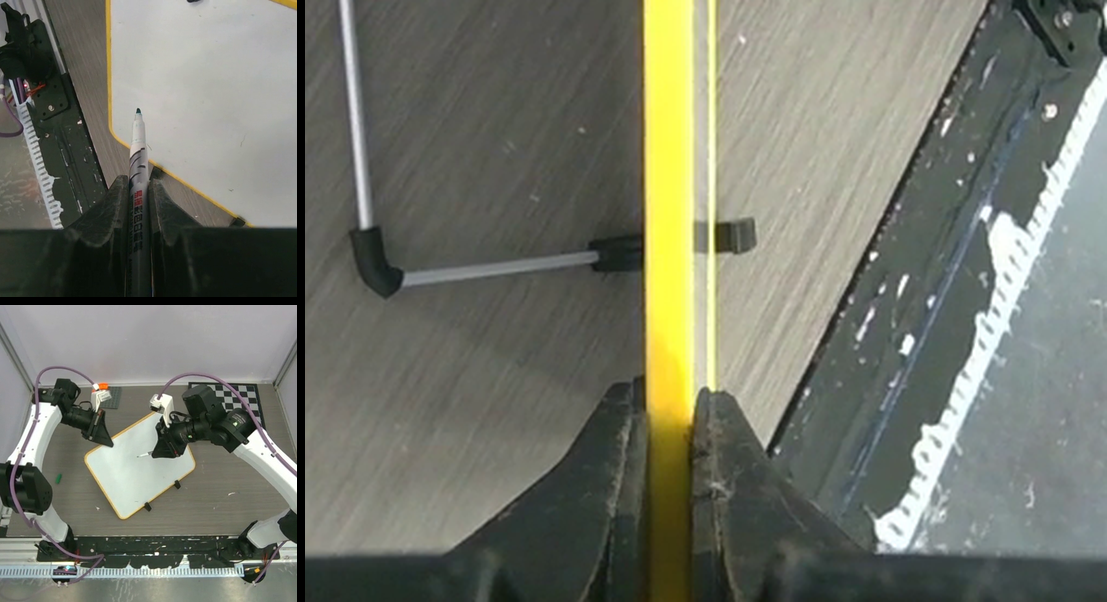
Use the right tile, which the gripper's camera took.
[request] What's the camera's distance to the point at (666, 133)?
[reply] 4.8 inches
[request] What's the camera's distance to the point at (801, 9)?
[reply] 17.6 inches
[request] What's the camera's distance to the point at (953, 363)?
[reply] 21.6 inches
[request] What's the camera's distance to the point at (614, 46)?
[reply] 15.2 inches
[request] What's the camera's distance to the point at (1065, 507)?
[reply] 25.4 inches
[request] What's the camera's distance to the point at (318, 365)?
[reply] 12.8 inches
